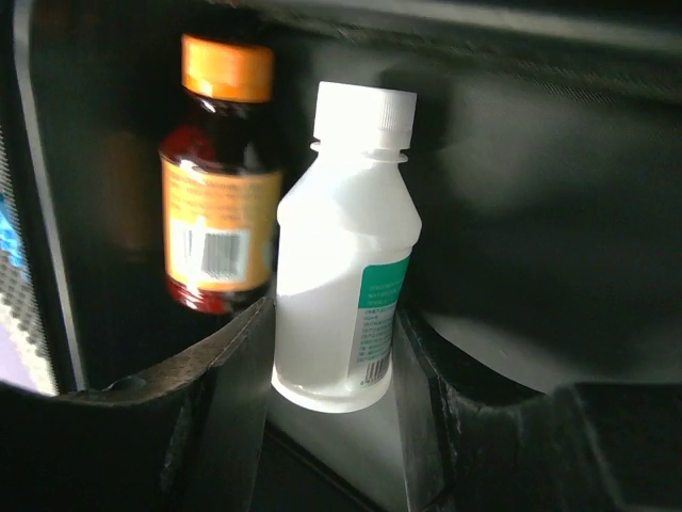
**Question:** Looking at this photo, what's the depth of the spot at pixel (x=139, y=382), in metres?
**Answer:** 0.074 m

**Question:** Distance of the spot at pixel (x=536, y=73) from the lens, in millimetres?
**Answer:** 109 mm

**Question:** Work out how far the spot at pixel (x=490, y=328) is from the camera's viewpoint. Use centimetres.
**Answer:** 14.4 cm

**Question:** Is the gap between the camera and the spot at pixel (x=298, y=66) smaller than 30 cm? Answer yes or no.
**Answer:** yes

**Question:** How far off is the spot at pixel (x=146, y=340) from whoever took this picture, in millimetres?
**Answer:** 193 mm

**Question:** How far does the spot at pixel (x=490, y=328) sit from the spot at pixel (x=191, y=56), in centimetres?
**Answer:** 13.2 cm

